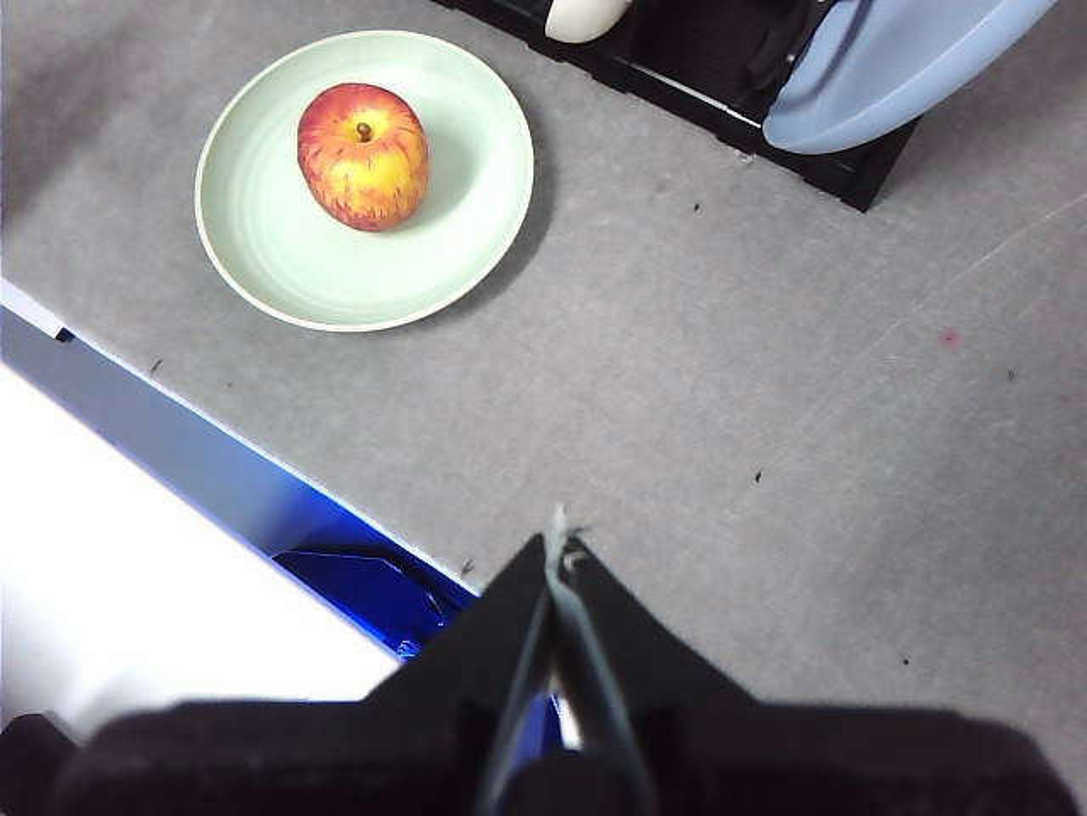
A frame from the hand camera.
Can you measure the green plate at column 318, row 272 to the apple at column 364, row 160?
8.3 cm
For a two-finger grasp, how wide is the apple at column 364, row 160?
6.7 cm
Estimate the distance between the camera and the green plate at column 318, row 272.
45.2 cm
